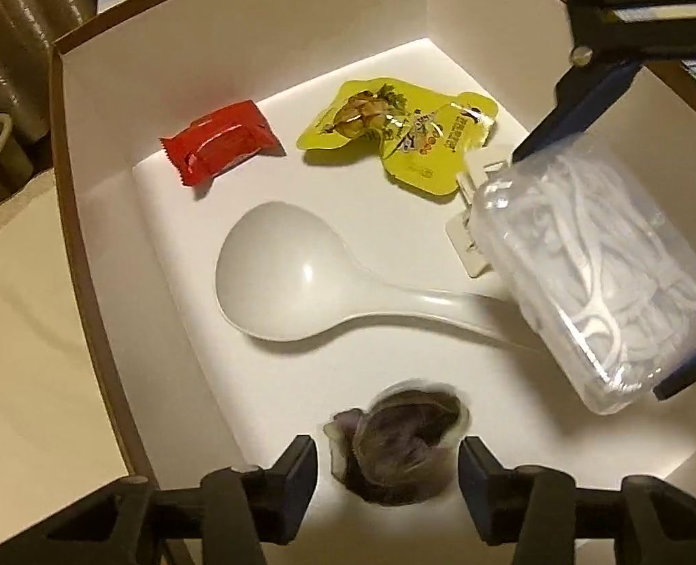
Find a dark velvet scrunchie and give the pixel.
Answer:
(400, 449)

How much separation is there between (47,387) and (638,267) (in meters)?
0.676

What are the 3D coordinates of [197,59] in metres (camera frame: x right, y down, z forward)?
(-0.097, -0.143, 0.293)

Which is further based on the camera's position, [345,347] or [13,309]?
[13,309]

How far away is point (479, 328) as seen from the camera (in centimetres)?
24.7

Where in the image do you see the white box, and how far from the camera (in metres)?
[94,272], 0.170 metres

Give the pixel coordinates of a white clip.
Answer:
[471,232]

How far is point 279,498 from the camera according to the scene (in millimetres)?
92

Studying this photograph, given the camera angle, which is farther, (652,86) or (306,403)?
(306,403)

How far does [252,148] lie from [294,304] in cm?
11.9

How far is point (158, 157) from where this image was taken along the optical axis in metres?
0.334

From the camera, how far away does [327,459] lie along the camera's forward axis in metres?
0.234

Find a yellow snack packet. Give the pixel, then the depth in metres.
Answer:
(400,137), 0.299 metres

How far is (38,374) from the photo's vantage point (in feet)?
1.943

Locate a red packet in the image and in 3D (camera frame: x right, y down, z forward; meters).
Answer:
[220, 143], at (-0.081, -0.088, 0.305)

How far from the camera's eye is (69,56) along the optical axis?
24.1 centimetres

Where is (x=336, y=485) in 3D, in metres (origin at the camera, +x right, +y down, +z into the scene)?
(-0.007, 0.096, 0.227)

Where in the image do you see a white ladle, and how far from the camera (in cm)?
(284,272), 26.2 cm

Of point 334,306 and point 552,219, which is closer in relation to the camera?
point 552,219

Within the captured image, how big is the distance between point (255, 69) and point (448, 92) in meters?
0.134

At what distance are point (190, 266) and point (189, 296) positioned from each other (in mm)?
20

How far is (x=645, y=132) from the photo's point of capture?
0.688ft

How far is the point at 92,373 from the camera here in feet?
1.916
